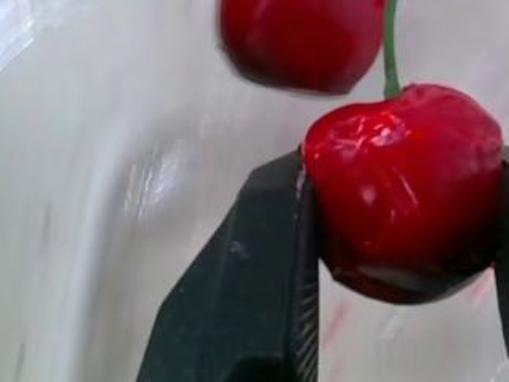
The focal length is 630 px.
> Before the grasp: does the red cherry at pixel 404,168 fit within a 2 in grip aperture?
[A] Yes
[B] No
A
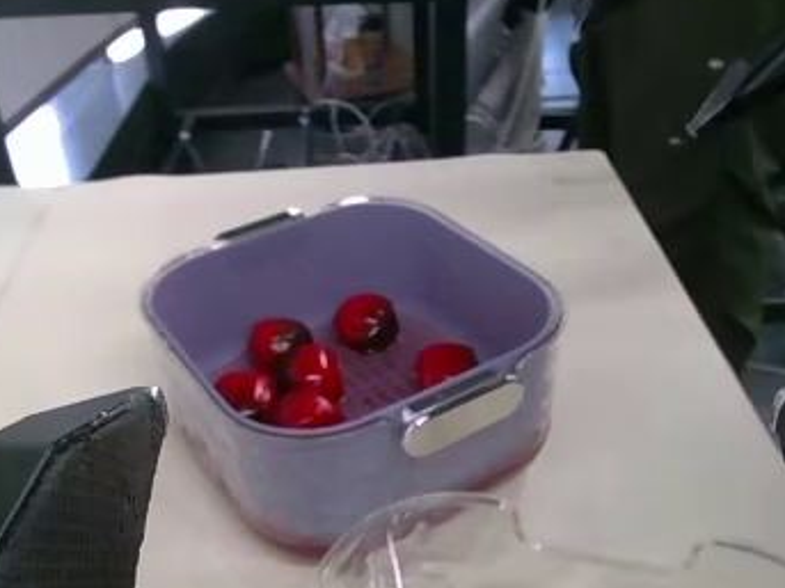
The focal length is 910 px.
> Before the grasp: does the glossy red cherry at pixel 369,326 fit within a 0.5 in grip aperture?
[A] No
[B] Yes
A
